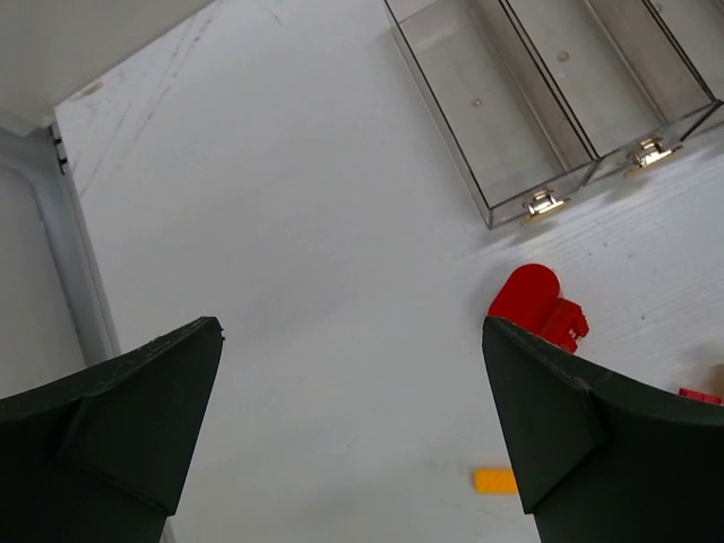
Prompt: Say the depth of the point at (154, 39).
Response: around 0.506 m

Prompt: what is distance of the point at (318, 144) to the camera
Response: around 0.431 m

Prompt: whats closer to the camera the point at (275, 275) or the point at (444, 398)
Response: the point at (444, 398)

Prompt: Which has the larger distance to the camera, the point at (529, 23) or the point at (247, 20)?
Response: the point at (247, 20)

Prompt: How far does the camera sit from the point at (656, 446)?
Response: around 0.061 m

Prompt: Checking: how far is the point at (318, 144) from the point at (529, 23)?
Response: around 0.219 m

